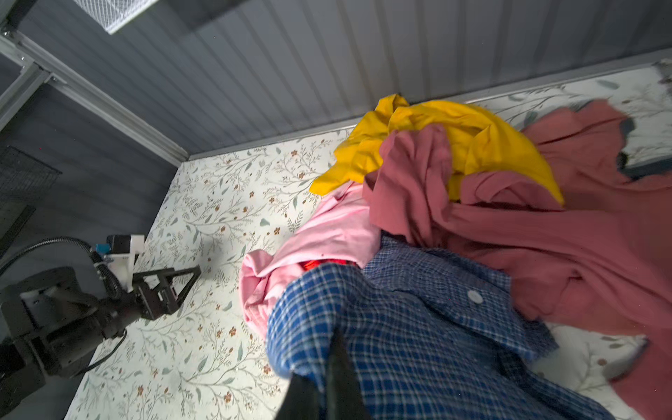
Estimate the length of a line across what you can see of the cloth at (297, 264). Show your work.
True size ≈ 24.2 cm
Opposite edges: (241, 304), (368, 214)
Size in pixels = √((368 - 241)² + (304 - 214)²) = 156 px
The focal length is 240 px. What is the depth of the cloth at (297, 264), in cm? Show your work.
Distance from the camera = focal length · true size / size in pixels = 240 · 24.2 / 156 = 37.2 cm
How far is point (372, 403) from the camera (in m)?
0.08
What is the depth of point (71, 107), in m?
0.62
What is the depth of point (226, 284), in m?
0.51
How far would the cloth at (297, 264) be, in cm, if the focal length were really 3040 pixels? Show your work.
Distance from the camera = focal length · true size / size in pixels = 3040 · 24.2 / 156 = 471.6 cm
